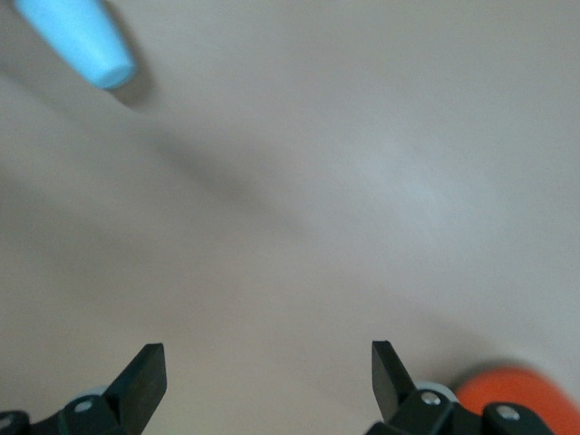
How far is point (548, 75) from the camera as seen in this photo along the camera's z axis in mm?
410

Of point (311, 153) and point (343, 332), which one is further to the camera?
point (343, 332)

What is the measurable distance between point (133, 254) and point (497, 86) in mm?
513

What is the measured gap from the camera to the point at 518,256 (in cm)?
45.6

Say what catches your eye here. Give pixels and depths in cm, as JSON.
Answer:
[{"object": "cup", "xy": [77, 41], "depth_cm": 35.4}]

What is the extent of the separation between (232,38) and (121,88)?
0.152 meters

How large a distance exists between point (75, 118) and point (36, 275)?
0.231 m

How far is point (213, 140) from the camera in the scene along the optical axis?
44.6 cm

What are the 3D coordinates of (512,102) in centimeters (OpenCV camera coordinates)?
(26.5, -14.0, 41.9)

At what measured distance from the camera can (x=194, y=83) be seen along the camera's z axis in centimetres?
43.3

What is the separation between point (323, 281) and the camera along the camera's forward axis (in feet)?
1.561

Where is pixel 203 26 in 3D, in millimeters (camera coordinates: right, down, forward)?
(-107, -232, 419)

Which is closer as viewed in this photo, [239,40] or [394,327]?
[239,40]

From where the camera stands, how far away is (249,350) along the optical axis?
502 mm

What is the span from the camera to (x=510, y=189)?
0.439 m

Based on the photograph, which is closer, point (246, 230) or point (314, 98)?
point (314, 98)

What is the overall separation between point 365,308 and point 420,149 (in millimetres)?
223

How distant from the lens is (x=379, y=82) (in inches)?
16.62
